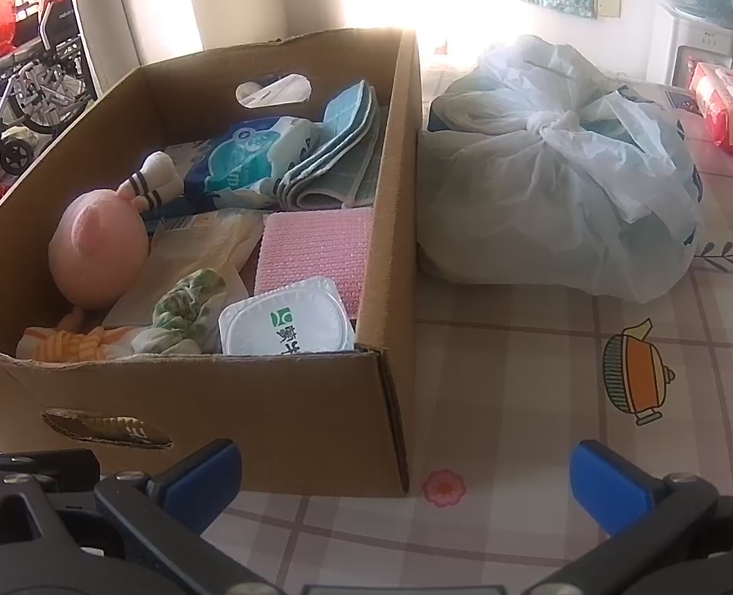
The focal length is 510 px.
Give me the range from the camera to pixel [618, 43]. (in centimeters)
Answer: 161.4cm.
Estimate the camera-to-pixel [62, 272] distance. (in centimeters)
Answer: 32.5cm.
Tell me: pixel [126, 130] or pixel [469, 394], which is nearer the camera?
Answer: Pixel [469, 394].
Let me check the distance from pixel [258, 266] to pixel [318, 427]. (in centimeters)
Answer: 16.5cm.
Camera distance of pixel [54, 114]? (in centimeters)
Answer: 166.8cm.
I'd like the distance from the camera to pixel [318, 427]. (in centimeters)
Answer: 20.3cm.
